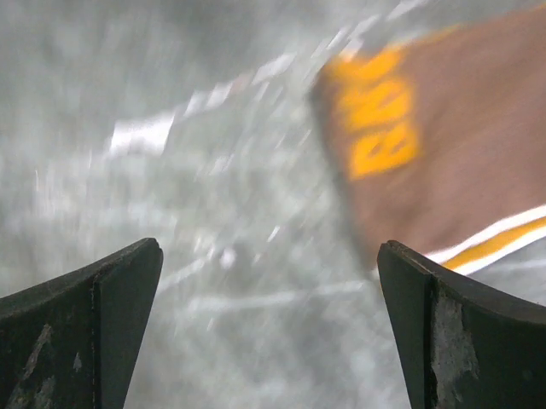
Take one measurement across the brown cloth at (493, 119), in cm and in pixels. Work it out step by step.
True span ≈ 14.1 cm
Endpoints: (470, 27), (526, 244)
Span in the image = √((526 - 470)² + (244 - 27)²) = 224 px
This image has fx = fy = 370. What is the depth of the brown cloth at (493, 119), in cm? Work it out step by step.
Distance = focal length · true span / span in the image = 370 · 14.1 / 224 = 23.3 cm
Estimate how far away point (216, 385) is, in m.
0.21
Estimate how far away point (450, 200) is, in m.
0.23
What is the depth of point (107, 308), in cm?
10.5
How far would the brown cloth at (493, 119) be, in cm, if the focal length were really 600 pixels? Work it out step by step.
Distance = focal length · true span / span in the image = 600 · 14.1 / 224 = 37.8 cm
